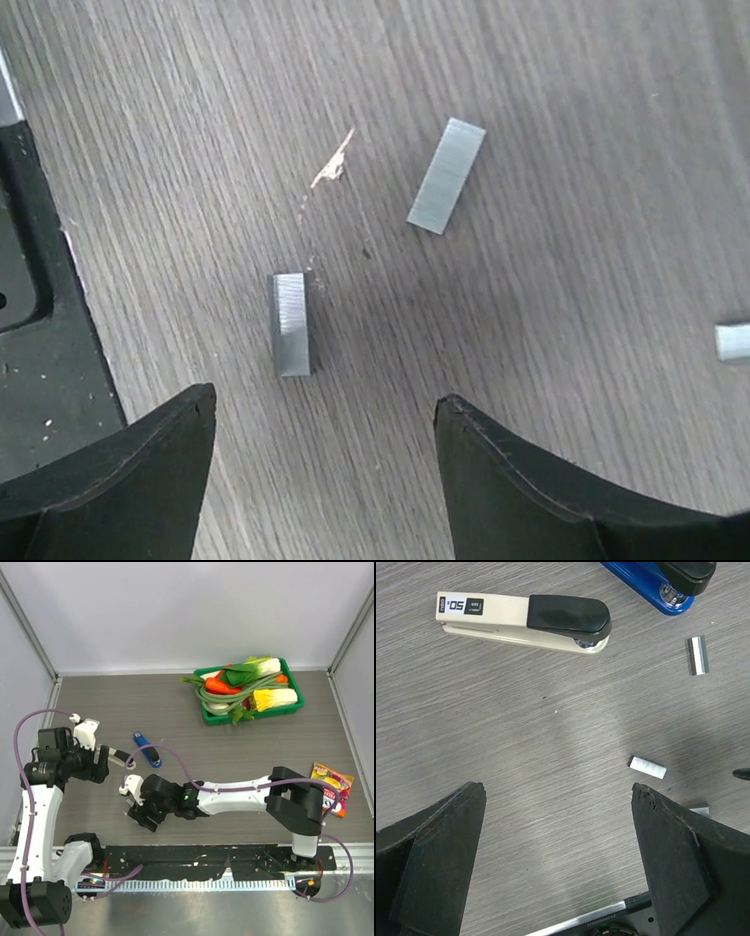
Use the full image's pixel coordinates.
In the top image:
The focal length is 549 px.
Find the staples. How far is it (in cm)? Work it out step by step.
Position in the image: (289, 324)
Edge pixels: (285, 274), (294, 376)
Size in the image = sqrt((294 - 285)^2 + (376 - 274)^2) = 102 px
True size: about 3.6 cm
Distance = focal length * true size / size in the image = 549 * 3.6 / 102 = 19.4 cm
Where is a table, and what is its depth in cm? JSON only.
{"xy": [582, 84], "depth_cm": 17.3}
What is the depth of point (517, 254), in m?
0.180
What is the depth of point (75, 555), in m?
0.069
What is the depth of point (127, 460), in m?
0.092
